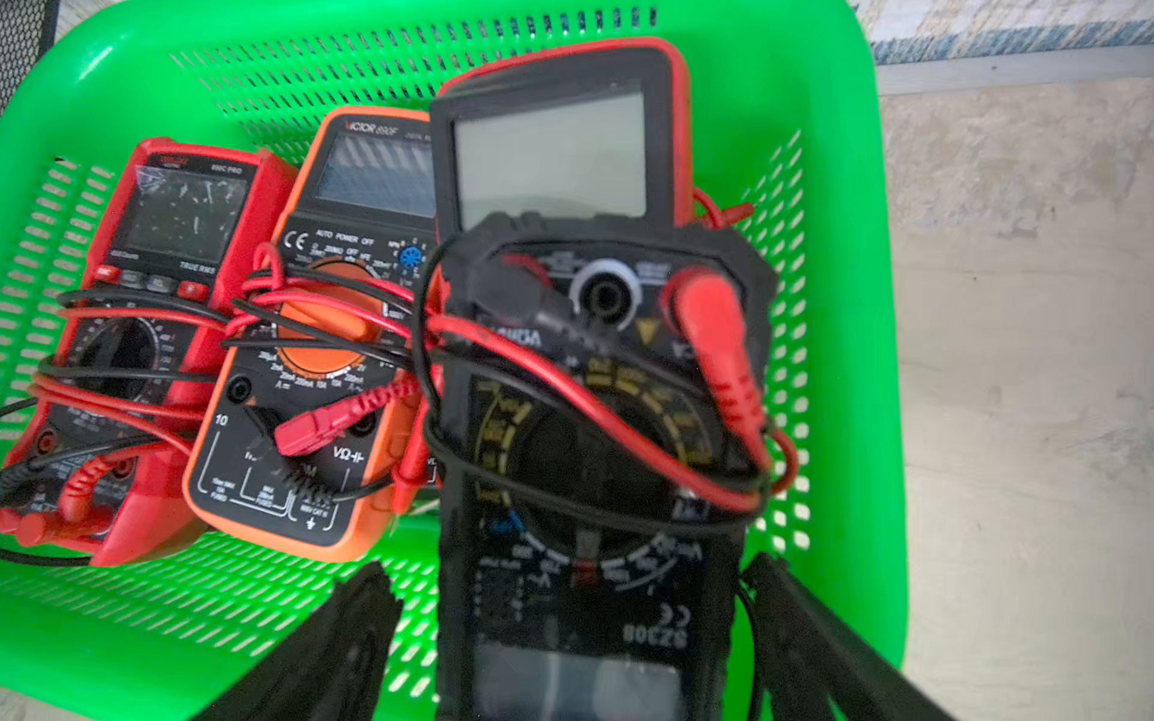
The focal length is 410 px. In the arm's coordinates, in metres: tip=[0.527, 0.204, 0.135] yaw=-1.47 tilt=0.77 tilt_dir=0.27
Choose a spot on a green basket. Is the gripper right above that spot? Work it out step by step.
Green basket: pixel (134, 641)
Going straight down, the gripper lands at: (572, 588)
Gap right in the picture: about -0.152 m
Gap up in the picture: about -0.026 m
Picture right, in the arm's axes = (cos(yaw), sin(yaw)) = (cos(-1.47), sin(-1.47)) = (0.101, -0.995)
Picture up, in the arm's axes = (-sin(yaw), cos(yaw)) = (0.995, 0.101)
Move = gap right * picture right + gap up * picture up = -0.152 * (0.101, -0.995) + (-0.026) * (0.995, 0.101) = (-0.041, 0.149) m
New position = tip + move = (0.527, 0.204) + (-0.041, 0.149) = (0.486, 0.353) m
Distance to move = sqrt((-0.041)^2 + 0.149^2) = 0.155 m
Lined up (within 0.02 m)? 0.155 >= 0.02, so no
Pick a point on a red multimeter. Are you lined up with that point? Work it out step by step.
Red multimeter: pixel (562, 136)
Going straight down, the gripper lands at: (572, 588)
Gap right in the picture: about -0.003 m
Gap up in the picture: about 0.121 m
Picture right, in the arm's axes = (cos(yaw), sin(yaw)) = (cos(-1.47), sin(-1.47)) = (0.101, -0.995)
Picture up, in the arm's axes = (-sin(yaw), cos(yaw)) = (0.995, 0.101)
Move = gap right * picture right + gap up * picture up = -0.003 * (0.101, -0.995) + 0.121 * (0.995, 0.101) = (0.120, 0.015) m
New position = tip + move = (0.527, 0.204) + (0.120, 0.015) = (0.647, 0.219) m
Distance to move = sqrt(0.120^2 + 0.015^2) = 0.121 m
Lined up (within 0.02 m)? 0.121 >= 0.02, so no
